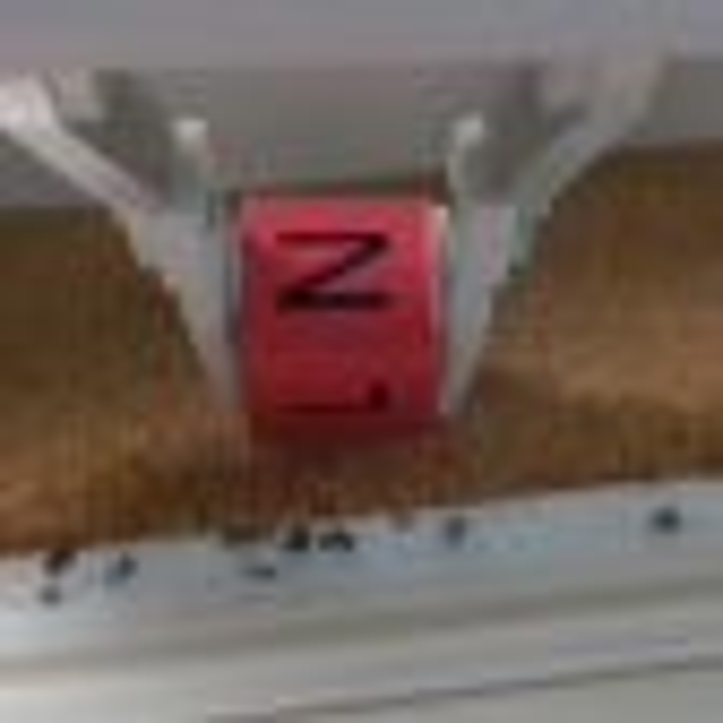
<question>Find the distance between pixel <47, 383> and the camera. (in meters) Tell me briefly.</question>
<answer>From where the picture was taken, pixel <47, 383> is about 0.208 meters away.</answer>
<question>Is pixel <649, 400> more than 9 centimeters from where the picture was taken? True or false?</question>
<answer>True</answer>
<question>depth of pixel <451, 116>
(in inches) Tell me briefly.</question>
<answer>The estimated depth of pixel <451, 116> from the camera is 16.7 inches.</answer>
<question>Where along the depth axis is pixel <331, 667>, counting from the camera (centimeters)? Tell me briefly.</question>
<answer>The range from the camera to pixel <331, 667> is 13.3 centimeters.</answer>
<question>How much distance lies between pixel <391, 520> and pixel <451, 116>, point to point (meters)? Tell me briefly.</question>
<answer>Measured in 3D, the distance from pixel <391, 520> to pixel <451, 116> is 0.309 meters.</answer>
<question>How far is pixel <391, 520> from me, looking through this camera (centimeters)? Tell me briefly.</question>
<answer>Relative to the camera, pixel <391, 520> sits at a depth of 15.2 centimeters.</answer>
